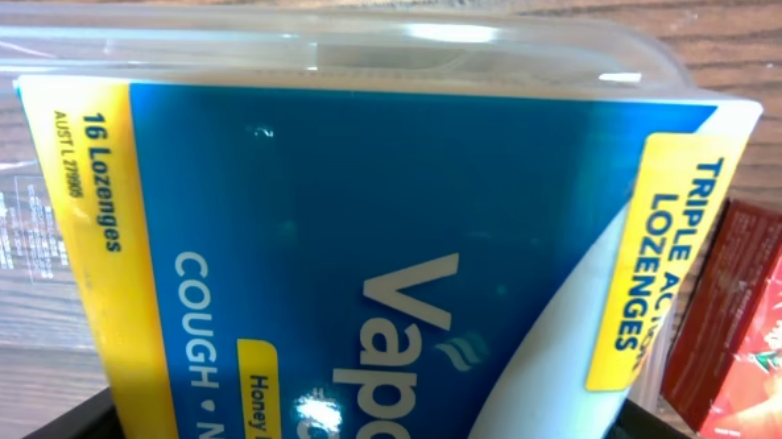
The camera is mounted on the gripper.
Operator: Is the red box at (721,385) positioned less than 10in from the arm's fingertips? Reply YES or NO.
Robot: YES
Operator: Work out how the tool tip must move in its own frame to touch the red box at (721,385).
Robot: right: 5.2in, then down: 1.8in, then forward: 1.7in
